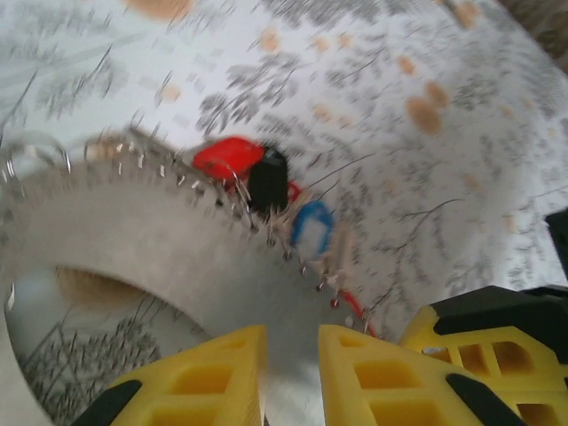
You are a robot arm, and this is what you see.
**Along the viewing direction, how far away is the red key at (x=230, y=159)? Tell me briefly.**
17.5cm, roughly.

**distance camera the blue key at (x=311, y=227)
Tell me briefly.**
Somewhere near 19.2cm.

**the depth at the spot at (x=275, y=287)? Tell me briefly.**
Somewhere near 15.5cm.

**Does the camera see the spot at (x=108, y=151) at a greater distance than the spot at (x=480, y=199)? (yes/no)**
No

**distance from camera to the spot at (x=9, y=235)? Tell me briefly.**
That's 12.6cm.

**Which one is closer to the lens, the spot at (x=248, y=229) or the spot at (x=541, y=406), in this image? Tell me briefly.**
The spot at (x=541, y=406), by the look of it.

